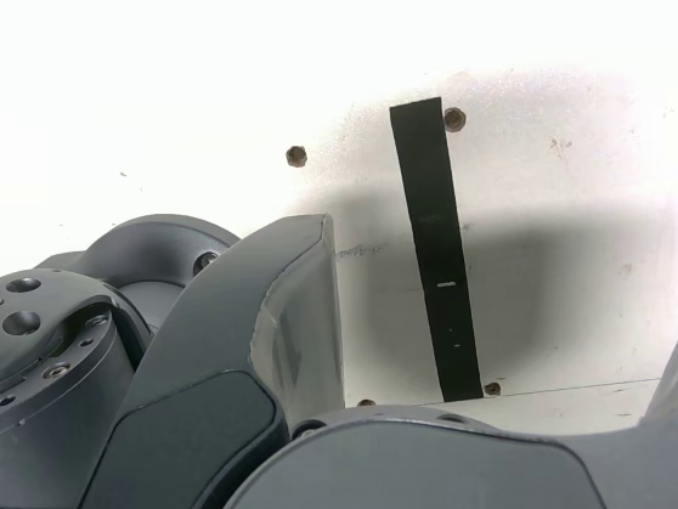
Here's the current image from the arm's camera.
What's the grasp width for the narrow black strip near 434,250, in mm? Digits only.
20

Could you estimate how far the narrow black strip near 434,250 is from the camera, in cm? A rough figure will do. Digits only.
21

